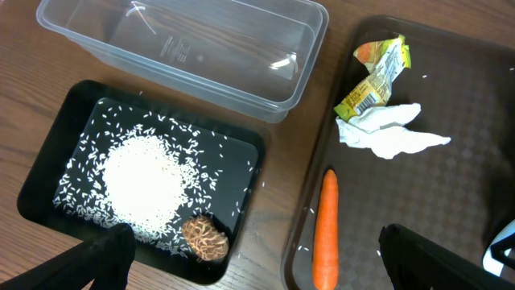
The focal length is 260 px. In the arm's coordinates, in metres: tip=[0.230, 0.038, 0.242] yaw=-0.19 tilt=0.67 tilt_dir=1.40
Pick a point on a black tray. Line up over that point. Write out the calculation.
Black tray: at (438, 190)
Where the gripper would land: (260, 211)
Error right in the image ≈ 0.233 m
Error up in the image ≈ 0.028 m
Image right, in the arm's axes = (cos(yaw), sin(yaw)) = (cos(-0.19), sin(-0.19)) = (0.982, -0.189)
Image up, in the arm's axes = (-sin(yaw), cos(yaw)) = (0.189, 0.982)
Move = error right · image right + error up · image up = 0.233 · (0.982, -0.189) + 0.028 · (0.189, 0.982) = (0.234, -0.017) m
Target = tip + move = (0.230, 0.038) + (0.234, -0.017) = (0.464, 0.021) m
Distance to move = √(0.234² + (-0.017)²) = 0.235 m
Already lined up (within 0.02 m)? 0.235 ≥ 0.02, so no
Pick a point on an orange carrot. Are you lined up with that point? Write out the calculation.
Orange carrot: at (326, 229)
Where the gripper would land: (260, 211)
Error right in the image ≈ 0.079 m
Error up in the image ≈ -0.020 m
Image right, in the arm's axes = (cos(yaw), sin(yaw)) = (cos(-0.19), sin(-0.19)) = (0.982, -0.189)
Image up, in the arm's axes = (-sin(yaw), cos(yaw)) = (0.189, 0.982)
Move = error right · image right + error up · image up = 0.079 · (0.982, -0.189) + (-0.020) · (0.189, 0.982) = (0.074, -0.035) m
Target = tip + move = (0.230, 0.038) + (0.074, -0.035) = (0.304, 0.003) m
Distance to move = √(0.074² + (-0.035)²) = 0.082 m
Lined up (within 0.02 m)? 0.082 ≥ 0.02, so no
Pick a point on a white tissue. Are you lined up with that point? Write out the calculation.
White tissue: at (374, 131)
Where the gripper would land: (260, 211)
Error right in the image ≈ 0.141 m
Error up in the image ≈ 0.099 m
Image right, in the arm's axes = (cos(yaw), sin(yaw)) = (cos(-0.19), sin(-0.19)) = (0.982, -0.189)
Image up, in the arm's axes = (-sin(yaw), cos(yaw)) = (0.189, 0.982)
Move = error right · image right + error up · image up = 0.141 · (0.982, -0.189) + 0.099 · (0.189, 0.982) = (0.157, 0.071) m
Target = tip + move = (0.230, 0.038) + (0.157, 0.071) = (0.387, 0.109) m
Distance to move = √(0.157² + 0.071²) = 0.172 m
Lined up (within 0.02 m)? 0.172 ≥ 0.02, so no
